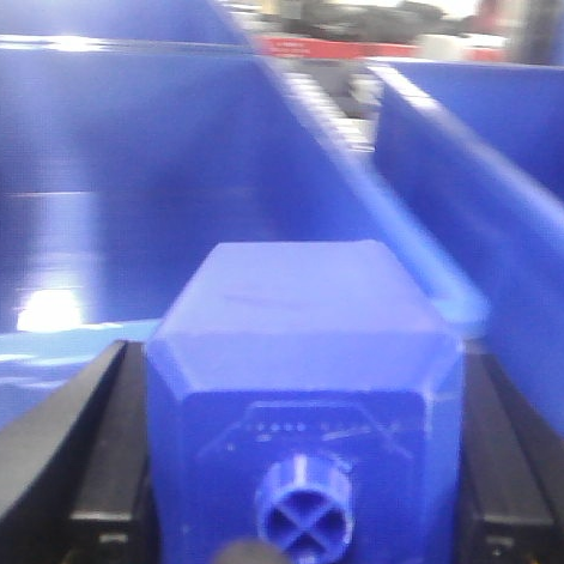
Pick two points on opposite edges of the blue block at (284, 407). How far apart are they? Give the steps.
True size ≈ 4.2 cm
Opposite edges: (147, 407), (461, 407)
Size in pixels = 461 − 147 = 314 px
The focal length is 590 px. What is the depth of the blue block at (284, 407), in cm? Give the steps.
Distance = focal length × true size / size in pixels = 590 × 4.2 / 314 = 7.9 cm
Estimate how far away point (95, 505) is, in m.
0.078
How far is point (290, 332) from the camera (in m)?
0.084
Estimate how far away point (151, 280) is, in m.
0.593
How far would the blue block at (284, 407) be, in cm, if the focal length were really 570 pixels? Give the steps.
Distance = focal length × true size / size in pixels = 570 × 4.2 / 314 = 7.6 cm
